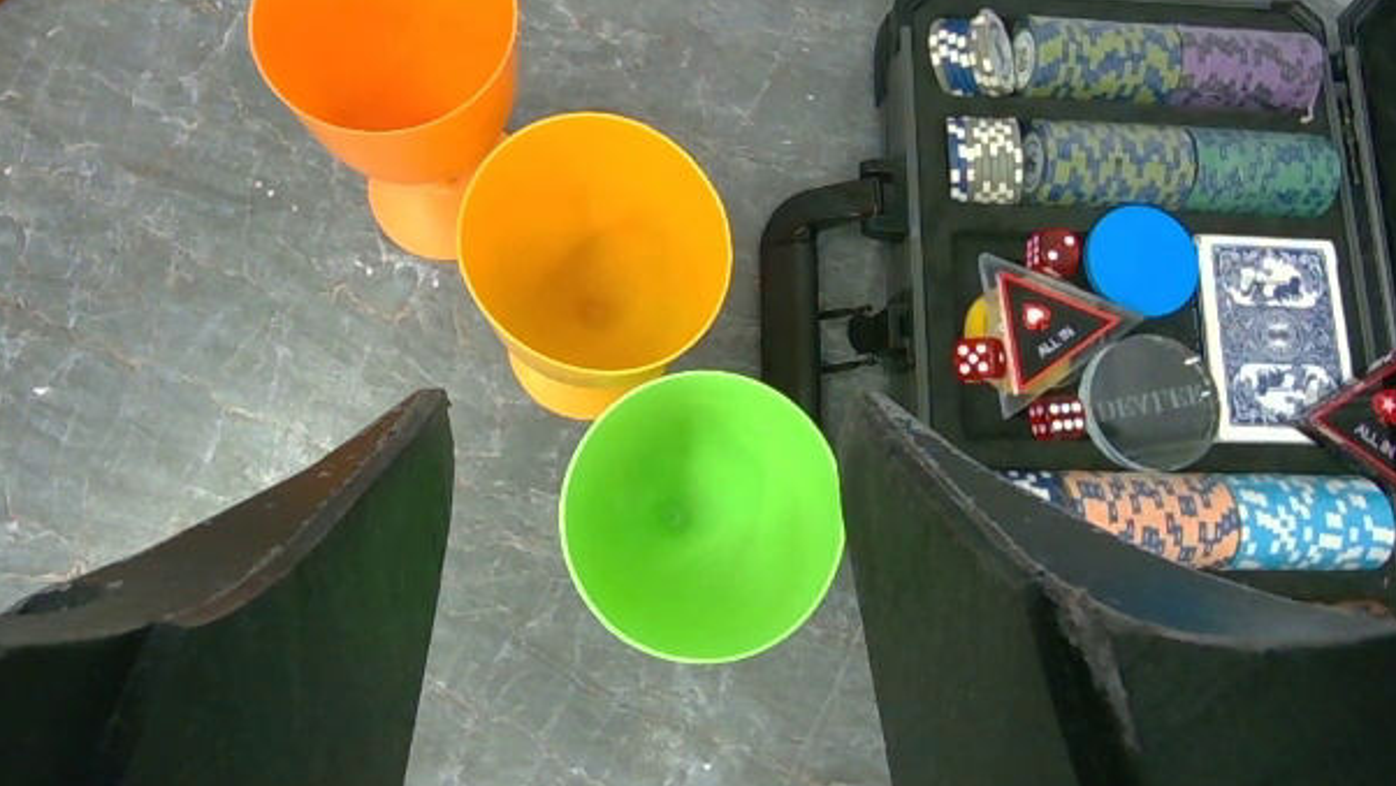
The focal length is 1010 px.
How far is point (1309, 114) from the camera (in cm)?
45.7
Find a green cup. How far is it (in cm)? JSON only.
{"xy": [701, 513], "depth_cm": 34.9}
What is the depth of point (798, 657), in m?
0.439
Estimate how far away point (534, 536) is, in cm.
44.3
